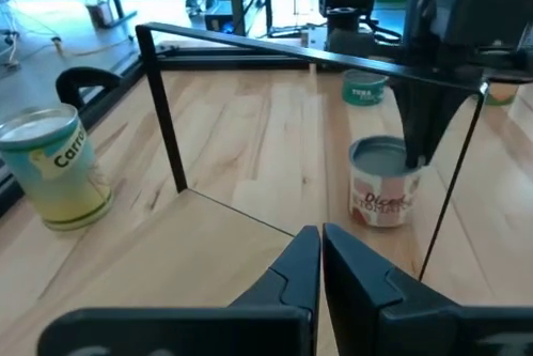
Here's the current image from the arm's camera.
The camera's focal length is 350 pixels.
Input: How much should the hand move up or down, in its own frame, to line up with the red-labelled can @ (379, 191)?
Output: You'd move 2.1 in down.
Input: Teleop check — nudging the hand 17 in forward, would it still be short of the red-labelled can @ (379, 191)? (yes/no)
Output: No
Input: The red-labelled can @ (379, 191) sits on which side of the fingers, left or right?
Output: It's right for the red-labelled can @ (379, 191).
